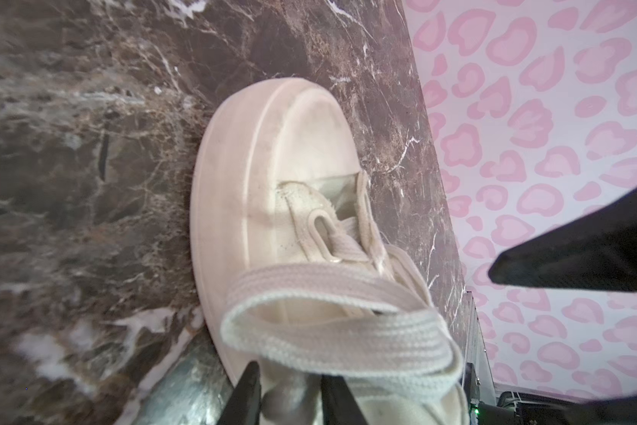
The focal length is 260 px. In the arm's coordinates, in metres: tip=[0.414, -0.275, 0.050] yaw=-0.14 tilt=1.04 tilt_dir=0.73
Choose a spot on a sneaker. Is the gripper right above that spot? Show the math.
Sneaker: at (351, 291)
Spot straight below the gripper: (234, 363)
Error right in the image ≈ -0.008 m (as if seen from straight overhead; perspective puts the point's pixel right of the landing spot)
Error up in the image ≈ 0.027 m
Image right, in the arm's axes = (cos(yaw), sin(yaw)) = (cos(-0.14), sin(-0.14)) = (0.990, -0.140)
Image up, in the arm's axes = (-sin(yaw), cos(yaw)) = (0.140, 0.990)
Move = error right × image right + error up × image up = -0.008 × (0.990, -0.140) + 0.027 × (0.140, 0.990) = (-0.004, 0.028) m
Goal = tip + move = (0.414, -0.275) + (-0.004, 0.028) = (0.410, -0.247) m
Distance to move = √((-0.004)² + 0.028²) = 0.028 m
Lined up (within 0.02 m)? 0.028 ≥ 0.02, so no
